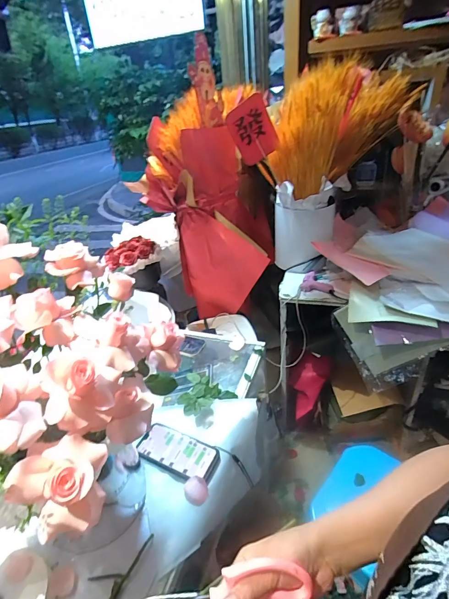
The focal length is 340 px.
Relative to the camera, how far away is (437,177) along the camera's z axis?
162.0cm

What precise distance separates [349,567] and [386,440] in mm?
1305

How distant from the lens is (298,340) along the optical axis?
127.6 centimetres

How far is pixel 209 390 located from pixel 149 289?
846 mm

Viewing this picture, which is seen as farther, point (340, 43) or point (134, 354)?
point (340, 43)

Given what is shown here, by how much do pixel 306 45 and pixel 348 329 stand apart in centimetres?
152.2

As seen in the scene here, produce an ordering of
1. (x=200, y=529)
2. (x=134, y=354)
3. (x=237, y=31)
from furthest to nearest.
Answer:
1. (x=237, y=31)
2. (x=200, y=529)
3. (x=134, y=354)

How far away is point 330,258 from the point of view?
1287 millimetres

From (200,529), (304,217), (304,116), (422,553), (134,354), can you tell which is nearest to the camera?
(422,553)

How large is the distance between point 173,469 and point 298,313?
765 millimetres

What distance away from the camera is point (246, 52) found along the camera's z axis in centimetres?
203.0

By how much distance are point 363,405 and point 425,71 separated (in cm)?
167.2

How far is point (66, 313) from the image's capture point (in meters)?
0.44

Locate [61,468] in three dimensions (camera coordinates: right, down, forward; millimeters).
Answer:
(-148, 154, 307)

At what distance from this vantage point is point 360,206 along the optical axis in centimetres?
178.1

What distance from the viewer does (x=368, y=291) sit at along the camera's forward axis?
1145mm

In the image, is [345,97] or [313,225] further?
[313,225]

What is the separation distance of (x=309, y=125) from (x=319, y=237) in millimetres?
445

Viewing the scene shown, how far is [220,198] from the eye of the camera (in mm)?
1351

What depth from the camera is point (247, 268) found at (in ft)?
4.54

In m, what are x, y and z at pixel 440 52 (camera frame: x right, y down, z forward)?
(1.041, -1.192, 1.632)

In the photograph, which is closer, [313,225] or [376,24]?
[313,225]

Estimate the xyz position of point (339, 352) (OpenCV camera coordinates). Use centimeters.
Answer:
(41.9, 19.1, 123.0)
